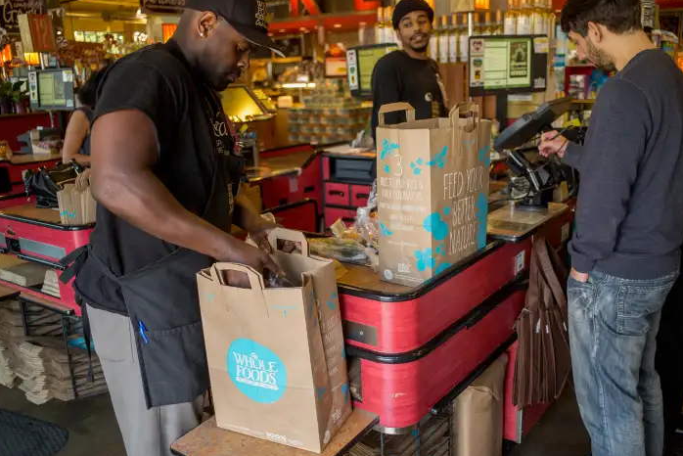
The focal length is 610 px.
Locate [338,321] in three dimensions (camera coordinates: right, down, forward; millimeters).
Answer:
(-9, 266, 1734)

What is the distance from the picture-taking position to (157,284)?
166cm

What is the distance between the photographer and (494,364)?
2.41 m

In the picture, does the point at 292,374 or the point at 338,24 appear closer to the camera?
the point at 292,374

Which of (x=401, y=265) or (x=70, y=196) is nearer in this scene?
(x=401, y=265)

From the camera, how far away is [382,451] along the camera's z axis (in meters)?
1.95

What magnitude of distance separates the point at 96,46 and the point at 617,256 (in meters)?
8.25

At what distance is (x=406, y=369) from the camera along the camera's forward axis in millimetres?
1850

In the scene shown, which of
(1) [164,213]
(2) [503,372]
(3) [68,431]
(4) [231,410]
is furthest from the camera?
(3) [68,431]

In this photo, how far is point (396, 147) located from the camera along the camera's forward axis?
1.79 meters

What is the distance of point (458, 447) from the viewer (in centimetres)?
230

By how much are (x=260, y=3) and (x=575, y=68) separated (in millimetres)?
5106

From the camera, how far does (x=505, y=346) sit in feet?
8.16

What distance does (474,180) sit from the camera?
6.44ft

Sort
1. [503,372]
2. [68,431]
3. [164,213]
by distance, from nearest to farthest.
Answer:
[164,213] < [503,372] < [68,431]

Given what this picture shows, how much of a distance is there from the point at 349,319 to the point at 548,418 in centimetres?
166

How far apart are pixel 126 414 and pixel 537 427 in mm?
1981

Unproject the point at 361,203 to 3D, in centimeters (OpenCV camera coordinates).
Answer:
(17, -22, 527)

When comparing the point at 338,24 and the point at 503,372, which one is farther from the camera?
the point at 338,24

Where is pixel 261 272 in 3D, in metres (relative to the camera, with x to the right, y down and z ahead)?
(-0.21, 0.12, 1.59)

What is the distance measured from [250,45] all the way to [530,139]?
137cm

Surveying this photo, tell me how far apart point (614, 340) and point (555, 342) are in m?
0.51

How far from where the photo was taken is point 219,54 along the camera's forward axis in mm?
1682
